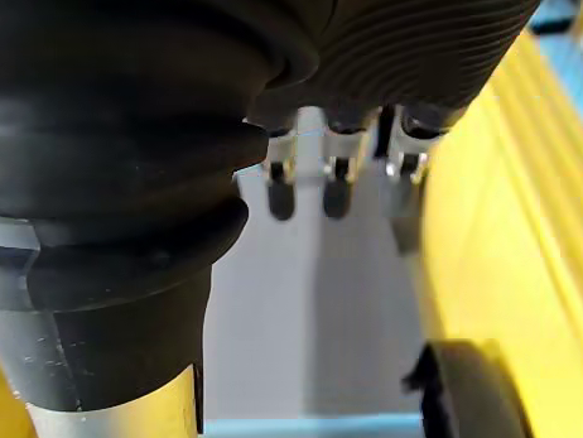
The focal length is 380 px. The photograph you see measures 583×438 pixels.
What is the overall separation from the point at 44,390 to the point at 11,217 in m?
0.040

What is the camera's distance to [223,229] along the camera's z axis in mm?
71

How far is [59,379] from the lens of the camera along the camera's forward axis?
0.230ft

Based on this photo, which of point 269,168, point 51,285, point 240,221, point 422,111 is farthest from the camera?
point 269,168

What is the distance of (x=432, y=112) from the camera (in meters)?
0.112

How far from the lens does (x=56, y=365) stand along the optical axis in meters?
0.068

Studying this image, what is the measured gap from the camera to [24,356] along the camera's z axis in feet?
0.223

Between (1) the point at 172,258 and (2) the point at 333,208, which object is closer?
(1) the point at 172,258

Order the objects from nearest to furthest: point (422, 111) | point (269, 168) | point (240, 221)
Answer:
point (240, 221) → point (422, 111) → point (269, 168)

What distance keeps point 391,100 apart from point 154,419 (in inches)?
3.81

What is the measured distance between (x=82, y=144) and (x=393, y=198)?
166mm

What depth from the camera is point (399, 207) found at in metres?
0.208

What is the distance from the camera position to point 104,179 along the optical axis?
2.01 inches

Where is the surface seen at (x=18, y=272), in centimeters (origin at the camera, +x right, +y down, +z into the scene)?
(-4.0, 0.8, 5.5)

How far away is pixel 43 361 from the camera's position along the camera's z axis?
0.068 m

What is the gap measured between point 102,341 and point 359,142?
0.407 ft

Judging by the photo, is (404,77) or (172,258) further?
(404,77)

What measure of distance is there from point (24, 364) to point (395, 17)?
0.095 m

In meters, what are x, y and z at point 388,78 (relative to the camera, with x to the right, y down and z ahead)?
(0.023, -0.032, 0.093)

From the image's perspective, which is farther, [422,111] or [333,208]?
[333,208]

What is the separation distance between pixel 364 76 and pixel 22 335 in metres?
0.087

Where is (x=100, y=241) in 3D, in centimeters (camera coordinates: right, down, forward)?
(-2.9, 0.4, 5.9)

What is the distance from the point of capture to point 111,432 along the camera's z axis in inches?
3.06
